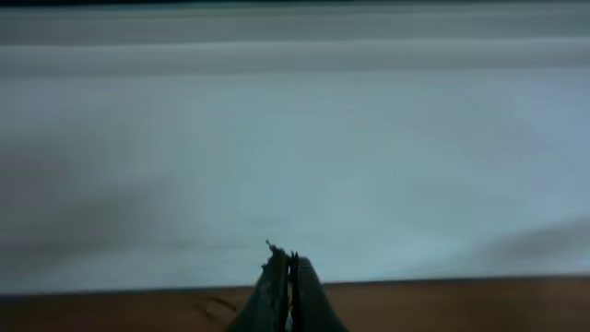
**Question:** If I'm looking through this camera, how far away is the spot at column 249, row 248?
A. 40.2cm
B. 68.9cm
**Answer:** A

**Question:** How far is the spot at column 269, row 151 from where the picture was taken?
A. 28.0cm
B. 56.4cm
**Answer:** A

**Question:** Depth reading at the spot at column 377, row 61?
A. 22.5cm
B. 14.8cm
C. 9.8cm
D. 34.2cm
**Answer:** A

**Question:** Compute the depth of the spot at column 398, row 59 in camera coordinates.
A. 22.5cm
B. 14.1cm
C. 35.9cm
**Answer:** A

